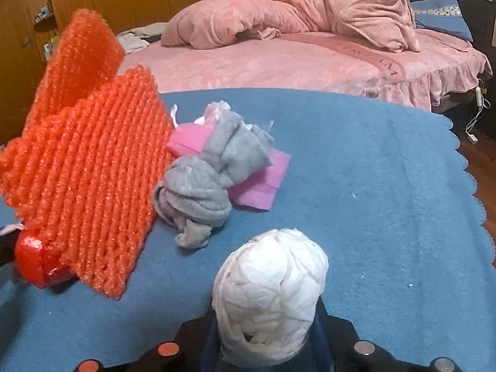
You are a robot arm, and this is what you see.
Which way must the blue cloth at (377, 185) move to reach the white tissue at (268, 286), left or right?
left
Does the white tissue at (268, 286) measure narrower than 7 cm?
yes
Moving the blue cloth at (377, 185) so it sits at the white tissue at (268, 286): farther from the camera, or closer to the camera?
closer
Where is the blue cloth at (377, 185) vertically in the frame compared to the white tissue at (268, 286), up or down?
up
